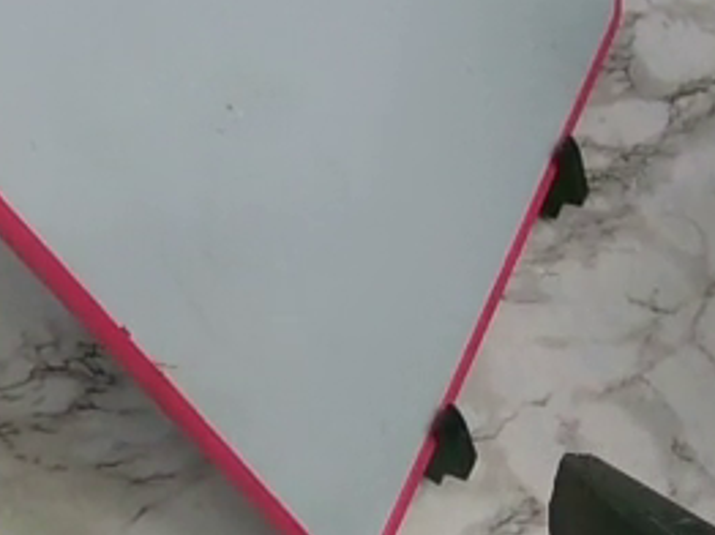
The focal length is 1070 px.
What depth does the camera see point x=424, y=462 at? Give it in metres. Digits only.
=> 0.389
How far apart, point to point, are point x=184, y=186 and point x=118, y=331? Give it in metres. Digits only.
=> 0.049
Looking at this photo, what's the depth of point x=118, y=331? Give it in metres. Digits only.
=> 0.284
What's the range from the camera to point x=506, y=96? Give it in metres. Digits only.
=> 0.456
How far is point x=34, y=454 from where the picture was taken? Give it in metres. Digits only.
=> 0.362
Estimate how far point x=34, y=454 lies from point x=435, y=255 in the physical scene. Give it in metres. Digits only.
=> 0.164
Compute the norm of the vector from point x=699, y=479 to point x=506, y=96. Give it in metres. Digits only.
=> 0.193
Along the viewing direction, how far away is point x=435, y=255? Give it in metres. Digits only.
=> 0.406
